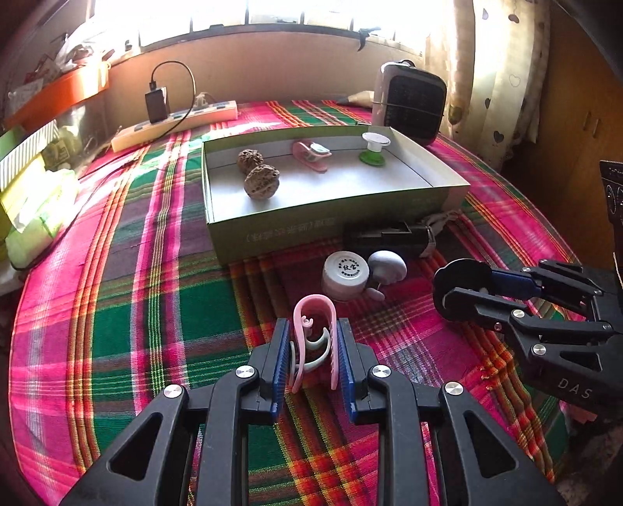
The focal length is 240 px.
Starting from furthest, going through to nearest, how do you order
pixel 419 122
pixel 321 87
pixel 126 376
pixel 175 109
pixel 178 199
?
pixel 321 87 > pixel 175 109 > pixel 419 122 > pixel 178 199 > pixel 126 376

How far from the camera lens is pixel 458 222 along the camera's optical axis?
0.208m

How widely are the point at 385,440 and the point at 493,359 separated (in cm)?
12.3

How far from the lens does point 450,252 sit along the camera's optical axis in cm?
17.9

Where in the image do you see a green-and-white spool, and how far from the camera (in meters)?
(374,150), 0.249 meters

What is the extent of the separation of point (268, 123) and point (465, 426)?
0.423 m

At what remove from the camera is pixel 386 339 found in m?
0.128

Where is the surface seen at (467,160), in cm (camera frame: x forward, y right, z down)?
(34.5, 28.9, -19.4)

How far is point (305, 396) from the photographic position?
10.6cm

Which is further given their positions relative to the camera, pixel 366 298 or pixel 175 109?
pixel 175 109

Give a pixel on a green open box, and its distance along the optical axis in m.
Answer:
(312,230), 0.159 m

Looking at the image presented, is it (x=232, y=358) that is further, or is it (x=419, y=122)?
(x=419, y=122)

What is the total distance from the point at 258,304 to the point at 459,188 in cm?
20.5

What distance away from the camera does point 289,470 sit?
0.081m

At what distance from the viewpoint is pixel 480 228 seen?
8.18 inches

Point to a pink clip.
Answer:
(314,323)

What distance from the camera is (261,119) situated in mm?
361

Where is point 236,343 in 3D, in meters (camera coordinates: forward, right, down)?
(0.121, -0.041, 0.043)

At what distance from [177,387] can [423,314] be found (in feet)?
0.460

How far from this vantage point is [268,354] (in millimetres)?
89

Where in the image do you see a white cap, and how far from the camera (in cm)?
(345, 273), 13.4 cm
